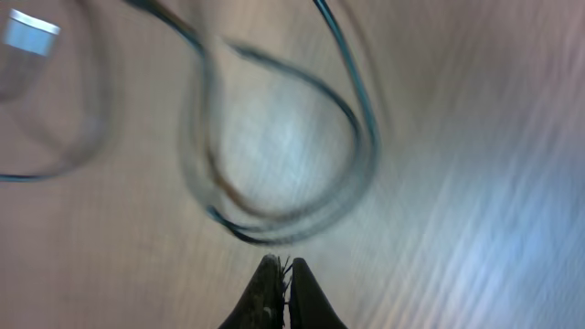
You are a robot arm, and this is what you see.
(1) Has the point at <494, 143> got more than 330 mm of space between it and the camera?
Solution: no
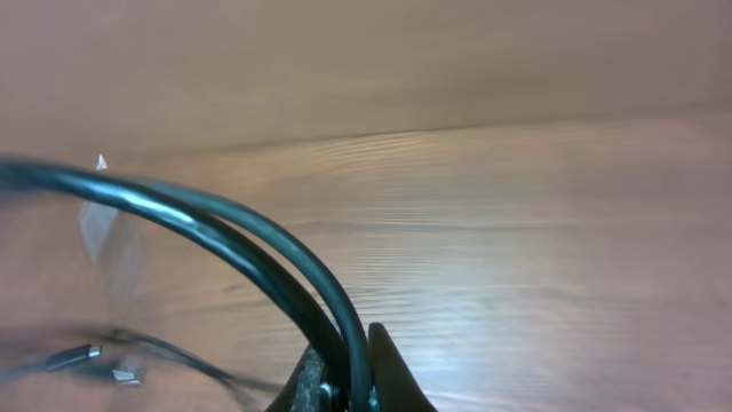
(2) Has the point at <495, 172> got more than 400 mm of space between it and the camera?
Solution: yes
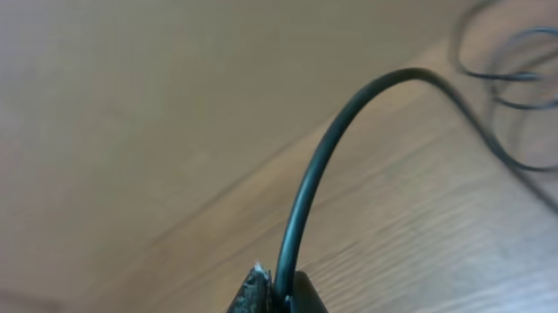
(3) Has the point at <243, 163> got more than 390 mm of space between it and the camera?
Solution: yes
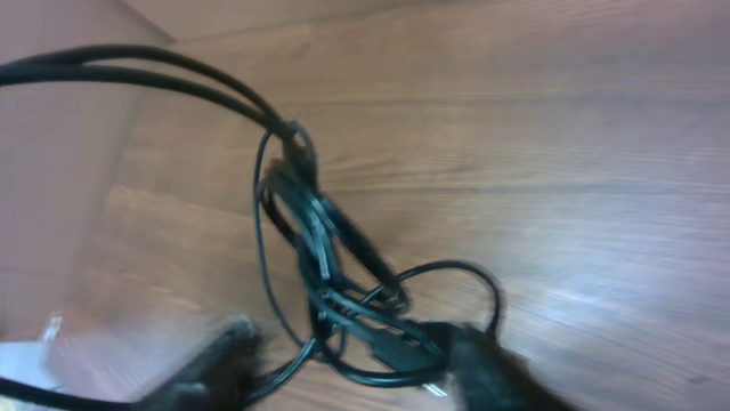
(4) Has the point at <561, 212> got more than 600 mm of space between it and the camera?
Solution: no
